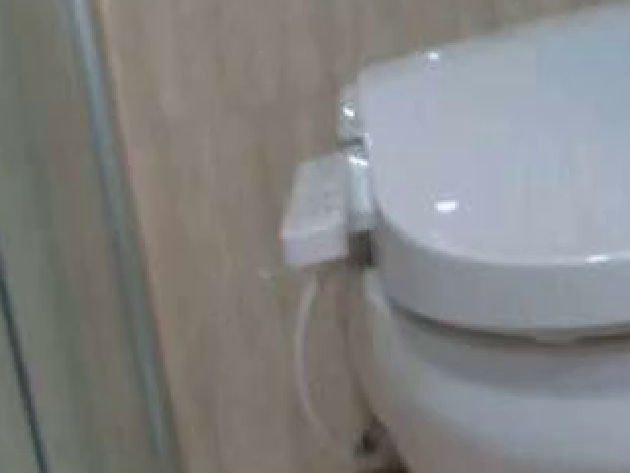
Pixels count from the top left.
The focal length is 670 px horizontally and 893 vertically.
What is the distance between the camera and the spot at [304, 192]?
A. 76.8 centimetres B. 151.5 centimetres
A
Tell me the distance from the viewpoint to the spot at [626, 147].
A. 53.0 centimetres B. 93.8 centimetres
A
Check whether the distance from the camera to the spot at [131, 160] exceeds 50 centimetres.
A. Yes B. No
A
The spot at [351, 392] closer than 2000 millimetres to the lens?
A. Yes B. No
A
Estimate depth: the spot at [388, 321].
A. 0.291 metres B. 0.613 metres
B
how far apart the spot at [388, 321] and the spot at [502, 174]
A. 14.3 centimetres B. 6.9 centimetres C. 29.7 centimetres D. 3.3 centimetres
A
